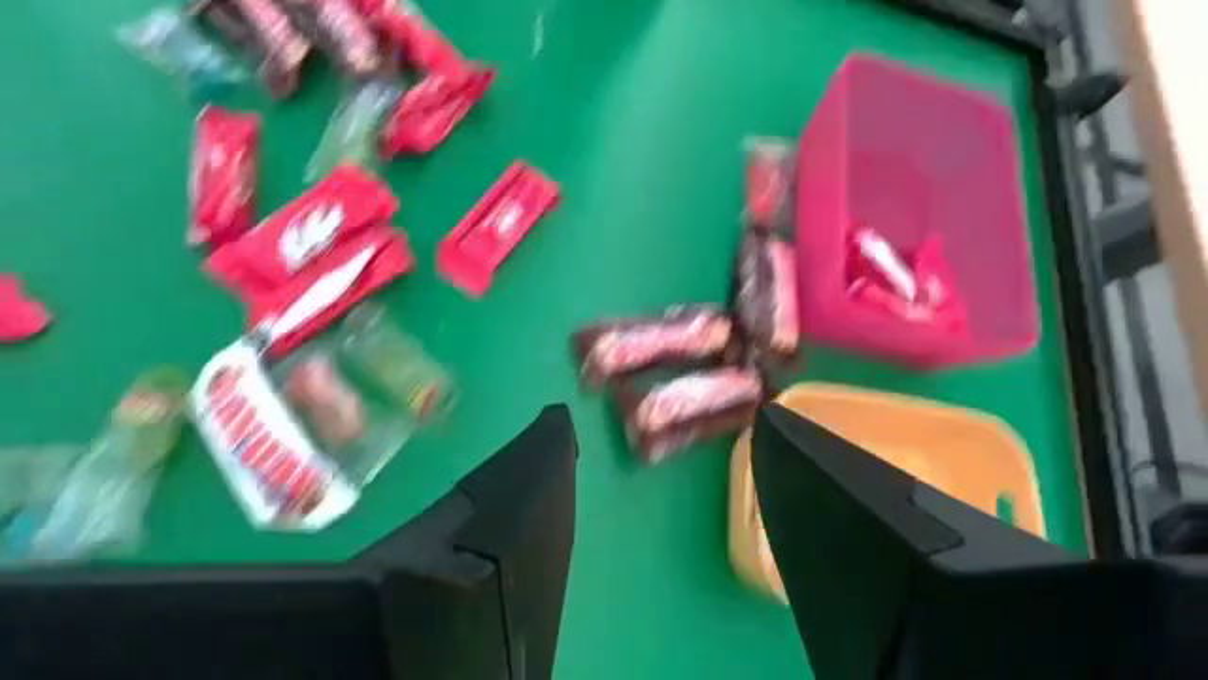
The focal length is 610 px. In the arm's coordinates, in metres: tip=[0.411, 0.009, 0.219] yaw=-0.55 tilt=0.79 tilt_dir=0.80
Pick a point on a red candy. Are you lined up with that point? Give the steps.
Red candy: pixel (223, 140)
Spot straight below the gripper: (524, 546)
Gap right in the image ≈ -0.174 m
Gap up in the image ≈ 0.198 m
Image right, in the arm's axes = (cos(yaw), sin(yaw)) = (cos(-0.55), sin(-0.55)) = (0.853, -0.523)
Image up, in the arm's axes = (-sin(yaw), cos(yaw)) = (0.523, 0.853)
Move = gap right × image right + gap up × image up = -0.174 × (0.853, -0.523) + 0.198 × (0.523, 0.853) = (-0.045, 0.260) m
New position = tip + move = (0.411, 0.009) + (-0.045, 0.260) = (0.366, 0.269) m
Length of the move = √((-0.045)² + 0.260²) = 0.264 m
Lined up (within 0.02 m)? 0.264 ≥ 0.02, so no
